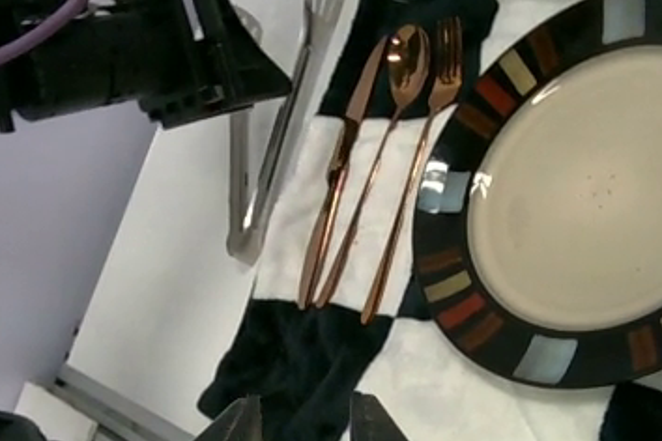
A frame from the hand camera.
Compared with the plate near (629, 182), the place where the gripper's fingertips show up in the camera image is lower.
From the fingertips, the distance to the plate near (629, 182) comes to 29.0 cm.
